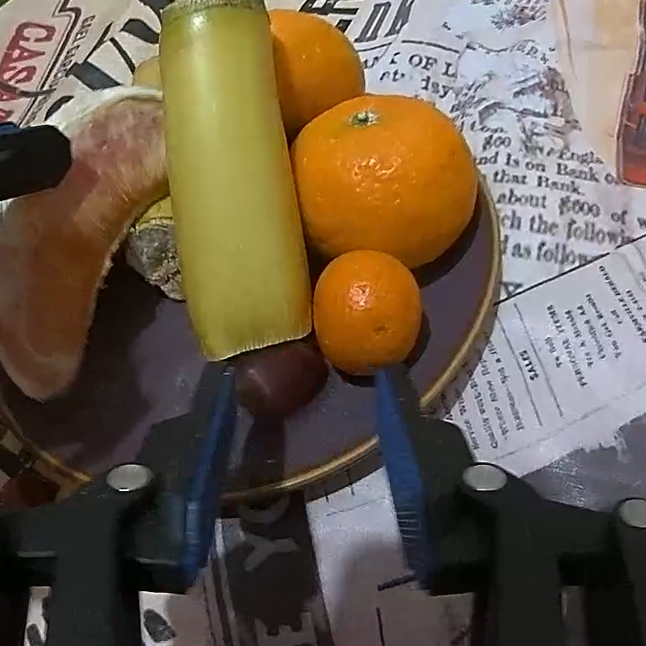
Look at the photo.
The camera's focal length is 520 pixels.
Q: If this photo were rotated 180 degrees, which side would the dark plate at (145, 363) be on, left or right?
A: right
Q: Were the photo reflected across its vertical midline, where would the dark plate at (145, 363) end up, right or left?
A: right
